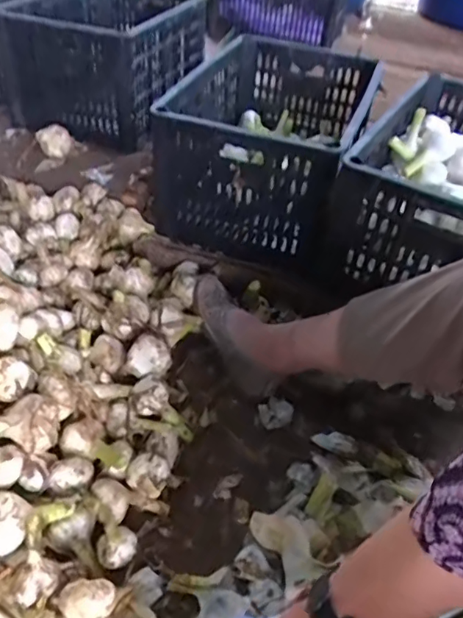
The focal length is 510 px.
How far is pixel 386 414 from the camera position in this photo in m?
0.765

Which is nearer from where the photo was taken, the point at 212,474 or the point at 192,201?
the point at 212,474

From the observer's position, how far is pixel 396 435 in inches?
29.22

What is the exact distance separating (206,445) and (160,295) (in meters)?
0.298

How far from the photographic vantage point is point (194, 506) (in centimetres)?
64.8

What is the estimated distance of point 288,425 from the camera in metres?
0.741

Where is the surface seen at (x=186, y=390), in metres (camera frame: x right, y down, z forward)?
(-0.069, 0.124, 0.779)

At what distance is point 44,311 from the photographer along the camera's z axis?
0.747 metres

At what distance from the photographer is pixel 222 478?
0.674 metres

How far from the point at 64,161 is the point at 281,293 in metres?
0.520

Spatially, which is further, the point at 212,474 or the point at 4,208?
the point at 4,208

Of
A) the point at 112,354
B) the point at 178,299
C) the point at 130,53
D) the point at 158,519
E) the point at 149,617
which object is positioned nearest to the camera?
the point at 149,617

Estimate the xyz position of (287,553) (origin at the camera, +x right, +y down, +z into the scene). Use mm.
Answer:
(63, 276, 575)

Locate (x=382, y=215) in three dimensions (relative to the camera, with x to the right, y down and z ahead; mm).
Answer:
(207, -128, 702)

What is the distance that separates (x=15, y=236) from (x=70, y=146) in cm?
26.4

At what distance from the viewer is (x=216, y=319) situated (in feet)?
2.566

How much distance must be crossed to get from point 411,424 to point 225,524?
312 millimetres

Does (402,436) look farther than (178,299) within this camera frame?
No

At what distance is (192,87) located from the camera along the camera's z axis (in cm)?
87.8

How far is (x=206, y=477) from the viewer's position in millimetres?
676

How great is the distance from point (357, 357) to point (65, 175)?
0.685 metres

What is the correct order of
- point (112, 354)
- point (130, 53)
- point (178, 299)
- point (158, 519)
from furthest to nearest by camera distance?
point (130, 53) → point (178, 299) → point (112, 354) → point (158, 519)

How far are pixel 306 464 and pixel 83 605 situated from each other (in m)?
0.325
